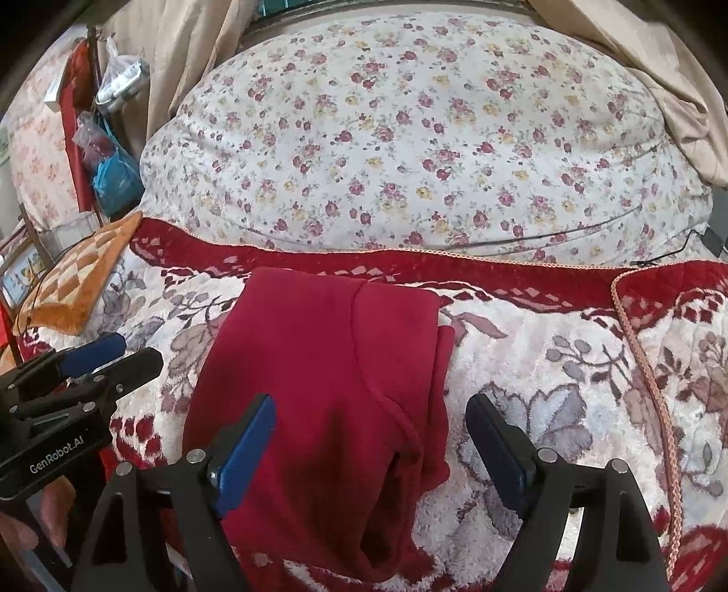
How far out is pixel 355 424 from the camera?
0.159 metres

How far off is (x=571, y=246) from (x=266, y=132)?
640mm

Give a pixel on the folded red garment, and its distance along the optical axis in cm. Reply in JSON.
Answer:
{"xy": [328, 387], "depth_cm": 18.2}

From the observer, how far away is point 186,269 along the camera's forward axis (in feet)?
1.663

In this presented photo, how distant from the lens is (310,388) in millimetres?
183

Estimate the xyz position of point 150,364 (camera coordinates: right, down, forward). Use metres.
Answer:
(-0.125, 0.024, 0.126)

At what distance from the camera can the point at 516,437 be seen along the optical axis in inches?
2.93

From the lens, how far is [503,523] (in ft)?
0.476

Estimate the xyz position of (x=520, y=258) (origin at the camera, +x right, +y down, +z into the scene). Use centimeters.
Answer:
(26.0, -10.8, 41.4)

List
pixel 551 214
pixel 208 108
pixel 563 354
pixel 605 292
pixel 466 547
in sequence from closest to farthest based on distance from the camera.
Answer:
pixel 466 547 < pixel 563 354 < pixel 605 292 < pixel 551 214 < pixel 208 108

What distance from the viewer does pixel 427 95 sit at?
371mm

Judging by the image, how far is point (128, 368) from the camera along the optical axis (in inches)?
4.24

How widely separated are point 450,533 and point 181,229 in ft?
2.463

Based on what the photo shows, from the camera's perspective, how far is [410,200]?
431 millimetres

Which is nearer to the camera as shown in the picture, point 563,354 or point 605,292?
point 563,354

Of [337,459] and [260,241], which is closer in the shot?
[337,459]

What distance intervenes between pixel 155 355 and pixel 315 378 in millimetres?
108

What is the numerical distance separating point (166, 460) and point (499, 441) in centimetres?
28.0
